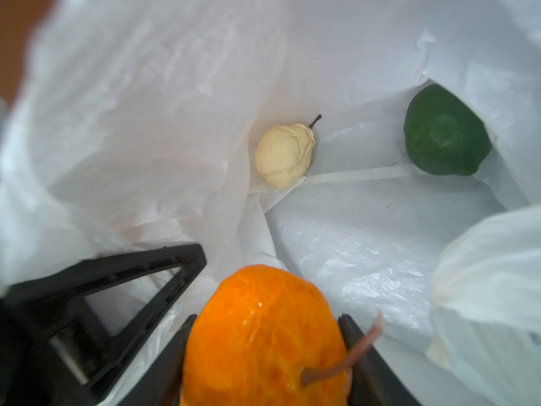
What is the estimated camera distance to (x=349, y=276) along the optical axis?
26.2 centimetres

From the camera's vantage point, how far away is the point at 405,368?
0.22 metres

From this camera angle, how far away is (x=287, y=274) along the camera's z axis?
8.4 centimetres

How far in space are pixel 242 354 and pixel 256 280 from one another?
21 millimetres

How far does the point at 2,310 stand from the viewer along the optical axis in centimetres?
8.3

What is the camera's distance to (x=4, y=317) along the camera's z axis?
0.08 m

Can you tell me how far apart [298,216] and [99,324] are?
0.751 ft

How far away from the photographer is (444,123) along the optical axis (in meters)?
0.18

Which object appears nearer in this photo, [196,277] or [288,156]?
[196,277]

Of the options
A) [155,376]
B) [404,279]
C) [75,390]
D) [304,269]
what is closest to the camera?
[155,376]

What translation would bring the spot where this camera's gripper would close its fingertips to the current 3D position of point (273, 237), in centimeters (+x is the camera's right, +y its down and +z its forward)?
(0.5, -0.3, 22.2)

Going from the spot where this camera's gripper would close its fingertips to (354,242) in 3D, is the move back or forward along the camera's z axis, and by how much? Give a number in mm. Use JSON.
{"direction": "forward", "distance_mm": 169}

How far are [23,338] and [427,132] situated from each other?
0.28 metres

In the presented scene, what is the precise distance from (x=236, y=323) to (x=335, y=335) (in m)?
0.03

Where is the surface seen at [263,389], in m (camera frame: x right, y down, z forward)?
(-0.002, 0.047, 0.062)

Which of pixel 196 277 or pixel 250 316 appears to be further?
pixel 196 277

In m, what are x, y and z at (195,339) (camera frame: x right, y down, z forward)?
(-0.024, 0.040, 0.073)

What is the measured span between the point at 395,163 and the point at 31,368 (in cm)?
30.9

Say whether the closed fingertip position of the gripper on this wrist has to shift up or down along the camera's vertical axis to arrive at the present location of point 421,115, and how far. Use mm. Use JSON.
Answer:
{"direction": "up", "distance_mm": 120}

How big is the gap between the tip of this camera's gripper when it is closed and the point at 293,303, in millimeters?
29

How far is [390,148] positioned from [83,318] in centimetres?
29.6

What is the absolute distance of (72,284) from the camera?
3.75 inches

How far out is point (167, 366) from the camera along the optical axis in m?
0.07

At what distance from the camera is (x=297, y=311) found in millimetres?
73

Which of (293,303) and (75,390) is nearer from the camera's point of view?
(293,303)

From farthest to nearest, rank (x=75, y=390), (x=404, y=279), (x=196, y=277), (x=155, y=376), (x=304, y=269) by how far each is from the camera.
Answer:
(x=304, y=269), (x=404, y=279), (x=196, y=277), (x=75, y=390), (x=155, y=376)

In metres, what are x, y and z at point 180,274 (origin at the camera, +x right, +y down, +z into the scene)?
(-0.053, 0.039, 0.134)
